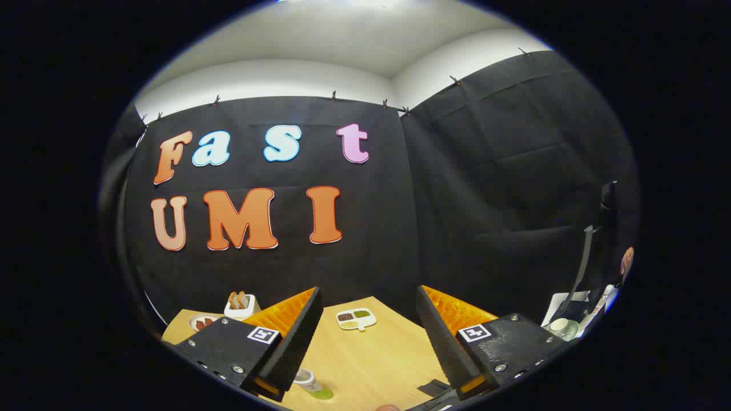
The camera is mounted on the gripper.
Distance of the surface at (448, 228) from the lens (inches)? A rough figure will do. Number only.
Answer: 37
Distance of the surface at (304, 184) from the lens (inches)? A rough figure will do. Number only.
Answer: 33
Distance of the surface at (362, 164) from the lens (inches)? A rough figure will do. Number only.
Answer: 39
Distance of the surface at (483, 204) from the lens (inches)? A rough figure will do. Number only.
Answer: 30
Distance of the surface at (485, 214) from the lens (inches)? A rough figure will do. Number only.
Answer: 30
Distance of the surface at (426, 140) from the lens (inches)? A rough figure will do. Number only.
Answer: 42
